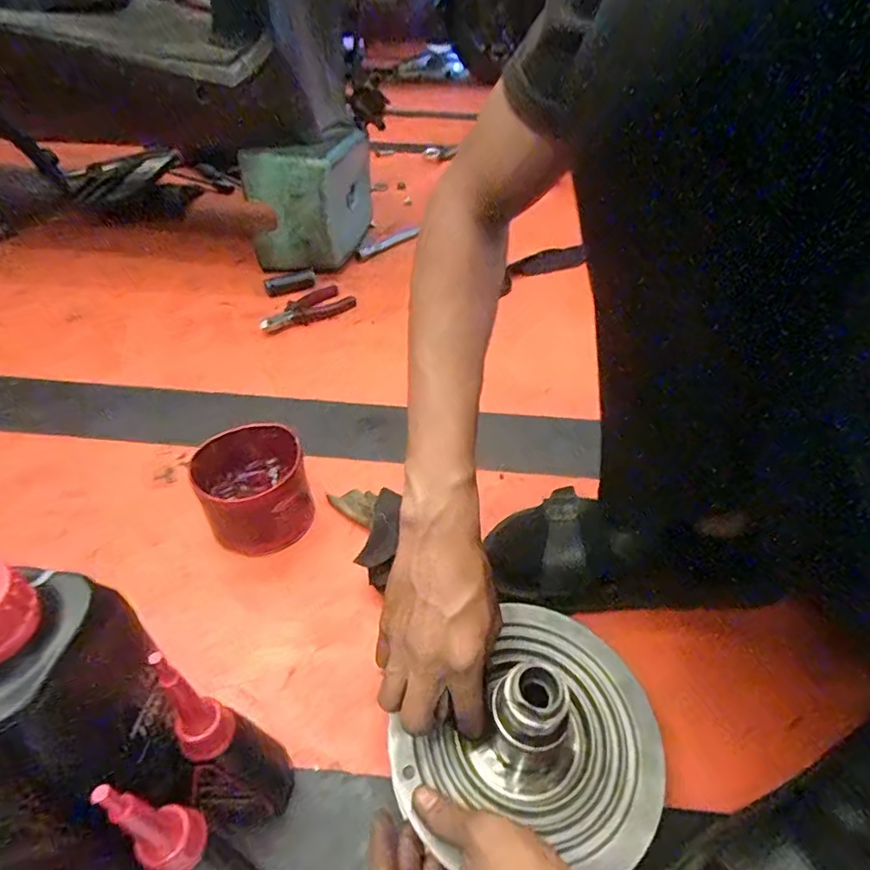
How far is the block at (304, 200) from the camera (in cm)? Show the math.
Edges: (338, 130), (337, 270)
True size across the view ≈ 24.5 cm
Size in the image = sqrt((338 - 337)^2 + (270 - 130)^2) = 140 px
Focal length ≈ 530 px
Distance = focal length * true size / size in the image = 530 * 24.5 / 140 = 92.8 cm
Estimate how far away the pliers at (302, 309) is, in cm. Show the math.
Edges: (260, 327), (355, 297)
True size across the view ≈ 15.4 cm
Size in the image = sqrt((355 - 260)^2 + (327 - 297)^2) = 100 px
Distance = focal length * true size / size in the image = 530 * 15.4 / 100 = 81.6 cm
